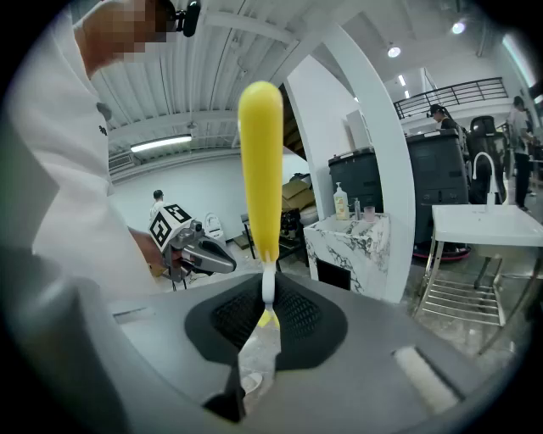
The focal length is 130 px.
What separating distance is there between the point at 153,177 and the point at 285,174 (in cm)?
390.8

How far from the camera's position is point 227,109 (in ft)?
6.729

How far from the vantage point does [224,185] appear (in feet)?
11.883

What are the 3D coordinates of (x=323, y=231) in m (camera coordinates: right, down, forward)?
(0.315, 0.115, 0.749)

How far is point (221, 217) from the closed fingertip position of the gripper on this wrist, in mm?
3755

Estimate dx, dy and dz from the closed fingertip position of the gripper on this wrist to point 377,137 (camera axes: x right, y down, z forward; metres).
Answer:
(0.713, -0.561, 0.538)

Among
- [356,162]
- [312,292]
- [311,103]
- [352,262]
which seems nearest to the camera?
[312,292]

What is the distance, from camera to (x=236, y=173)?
12.427 ft

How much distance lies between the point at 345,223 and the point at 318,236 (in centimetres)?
34.8

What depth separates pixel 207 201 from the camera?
338.8 cm

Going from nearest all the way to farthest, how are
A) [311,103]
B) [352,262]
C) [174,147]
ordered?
[352,262], [311,103], [174,147]

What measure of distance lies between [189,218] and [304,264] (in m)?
1.972

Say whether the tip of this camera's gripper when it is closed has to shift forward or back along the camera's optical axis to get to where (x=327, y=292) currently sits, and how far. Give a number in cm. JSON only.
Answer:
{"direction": "back", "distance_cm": 3.8}

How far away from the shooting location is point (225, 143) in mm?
3434

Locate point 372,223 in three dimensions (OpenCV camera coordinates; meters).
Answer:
(0.701, 0.072, 0.767)

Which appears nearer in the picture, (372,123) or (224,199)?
(372,123)

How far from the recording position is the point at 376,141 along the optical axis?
662mm

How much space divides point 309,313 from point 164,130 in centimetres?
325.1

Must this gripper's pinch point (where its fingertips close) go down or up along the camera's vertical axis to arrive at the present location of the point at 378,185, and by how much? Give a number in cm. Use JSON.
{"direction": "up", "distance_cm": 31.1}

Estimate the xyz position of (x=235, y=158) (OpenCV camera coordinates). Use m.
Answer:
(-1.150, -1.730, 3.771)

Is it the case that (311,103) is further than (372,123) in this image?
Yes

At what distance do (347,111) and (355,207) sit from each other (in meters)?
2.315

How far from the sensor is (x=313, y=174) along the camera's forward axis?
59.84 inches

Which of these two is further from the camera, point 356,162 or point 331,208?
point 331,208

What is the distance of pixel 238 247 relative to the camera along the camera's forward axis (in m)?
3.182

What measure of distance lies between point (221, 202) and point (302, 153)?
8.384ft

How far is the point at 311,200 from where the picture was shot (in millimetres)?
2001
